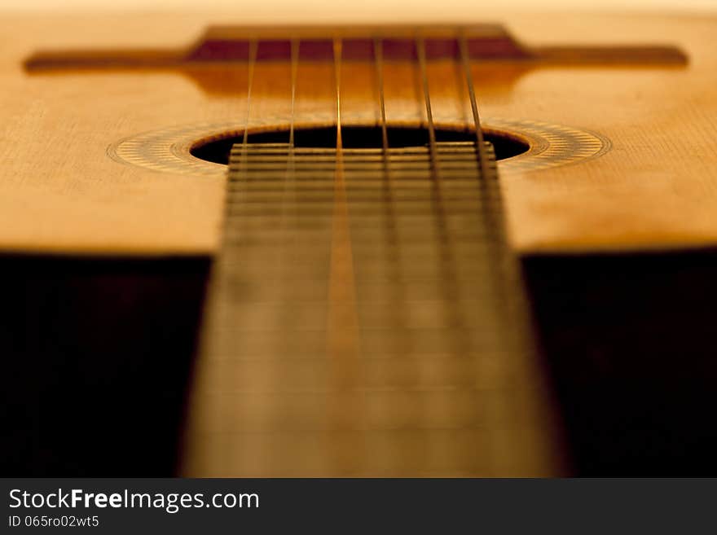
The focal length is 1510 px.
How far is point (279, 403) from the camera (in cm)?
26.9
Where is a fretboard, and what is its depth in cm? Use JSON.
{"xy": [367, 322], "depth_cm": 28.2}
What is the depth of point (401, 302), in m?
0.29
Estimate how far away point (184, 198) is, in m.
0.31
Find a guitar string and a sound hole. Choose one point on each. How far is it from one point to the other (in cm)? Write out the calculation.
Guitar string: at (472, 104), depth ≈ 38.4 cm
Sound hole: at (357, 141), depth ≈ 39.1 cm
Offset across the image ≈ 3.1 cm
Depth offset = 39.1 − 38.4 = 0.7 cm
Distance = √(offset across the image² + depth offset²) = √(3.1² + 0.7²) = 3.2 cm
